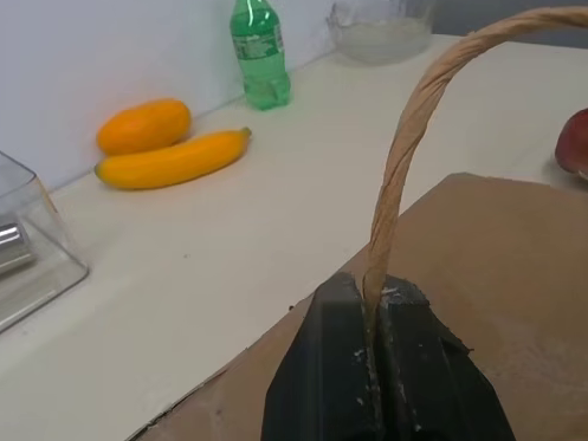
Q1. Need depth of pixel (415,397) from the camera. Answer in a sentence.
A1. It's roughly 2.3 in from the lens.

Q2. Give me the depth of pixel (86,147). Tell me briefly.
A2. About 21.7 in from the camera.

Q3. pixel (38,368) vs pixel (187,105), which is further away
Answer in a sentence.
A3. That would be pixel (187,105).

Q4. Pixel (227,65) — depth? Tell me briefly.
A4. Close to 25.8 in.

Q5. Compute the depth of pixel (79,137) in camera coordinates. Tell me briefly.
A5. 21.4 in.

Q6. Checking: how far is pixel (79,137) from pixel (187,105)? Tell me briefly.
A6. approx 5.7 in

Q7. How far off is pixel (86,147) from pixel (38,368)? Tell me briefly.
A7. Looks like 11.8 in.

